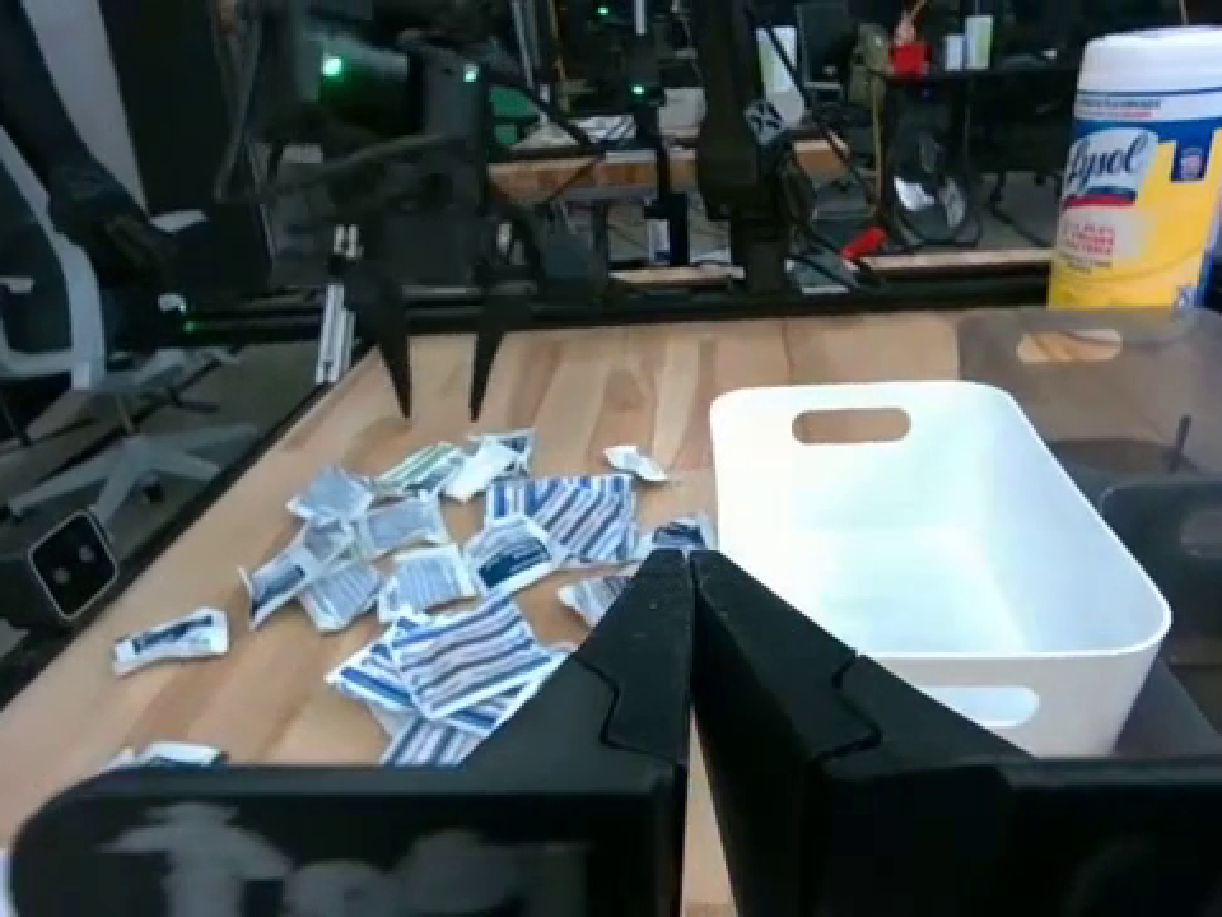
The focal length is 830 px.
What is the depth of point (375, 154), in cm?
41.7
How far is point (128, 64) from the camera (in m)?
3.349
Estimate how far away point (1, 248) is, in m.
1.912
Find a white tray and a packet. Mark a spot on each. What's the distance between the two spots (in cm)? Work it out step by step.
White tray: pixel (925, 536), depth ≈ 42.0 cm
Packet: pixel (189, 638), depth ≈ 39.2 cm
Offset in the image plane ≈ 36.2 cm
Depth offset = 42.0 - 39.2 = 2.8 cm
Straight-line distance = √(offset in the image plane² + depth offset²) = √(36.2² + 2.8²) = 36.3 cm
